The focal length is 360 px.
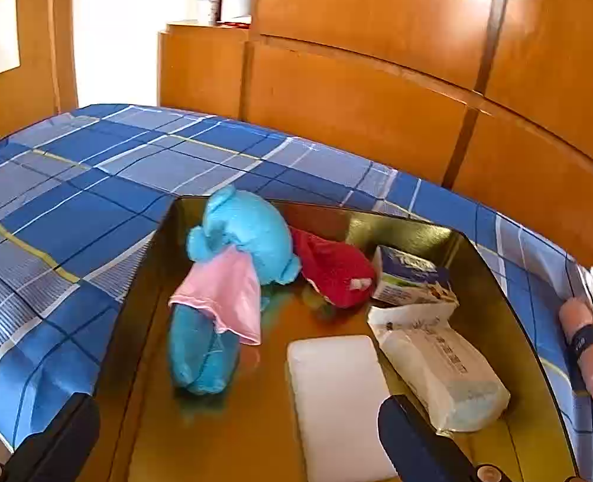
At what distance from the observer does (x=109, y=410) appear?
0.153 m

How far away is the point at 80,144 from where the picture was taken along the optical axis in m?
0.492

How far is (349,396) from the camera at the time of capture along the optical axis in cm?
19.9

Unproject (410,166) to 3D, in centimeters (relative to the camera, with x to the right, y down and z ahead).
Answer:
(19.1, -12.6, 57.6)

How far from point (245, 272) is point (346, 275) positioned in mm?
83

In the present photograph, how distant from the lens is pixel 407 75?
1.668ft

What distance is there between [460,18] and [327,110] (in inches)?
11.03

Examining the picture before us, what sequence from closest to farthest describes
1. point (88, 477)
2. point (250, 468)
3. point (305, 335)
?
point (88, 477) → point (250, 468) → point (305, 335)

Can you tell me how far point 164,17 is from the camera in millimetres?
1107

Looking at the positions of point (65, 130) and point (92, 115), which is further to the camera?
point (92, 115)

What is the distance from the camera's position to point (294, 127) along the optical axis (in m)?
0.632

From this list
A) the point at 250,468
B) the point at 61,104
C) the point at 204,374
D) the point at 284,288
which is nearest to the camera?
the point at 250,468

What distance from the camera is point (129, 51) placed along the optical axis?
4.105 feet

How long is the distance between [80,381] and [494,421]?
11.59 inches

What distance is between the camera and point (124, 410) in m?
0.175

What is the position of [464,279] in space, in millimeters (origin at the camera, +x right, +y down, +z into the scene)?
(160, 31, 316)

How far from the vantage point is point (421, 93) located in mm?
511

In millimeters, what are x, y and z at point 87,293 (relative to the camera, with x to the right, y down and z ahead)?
(-165, 38, 251)

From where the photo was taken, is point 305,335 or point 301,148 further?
point 301,148

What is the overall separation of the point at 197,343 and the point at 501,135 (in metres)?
0.522

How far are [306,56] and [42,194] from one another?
0.453 m

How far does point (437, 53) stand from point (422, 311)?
41.0cm

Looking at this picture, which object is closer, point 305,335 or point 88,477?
point 88,477
